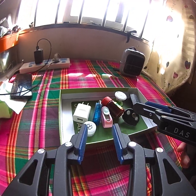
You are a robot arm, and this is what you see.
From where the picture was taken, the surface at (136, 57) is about 37.5cm away.
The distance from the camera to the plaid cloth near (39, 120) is 18.1cm.
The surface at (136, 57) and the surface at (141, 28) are 33.4cm apart.
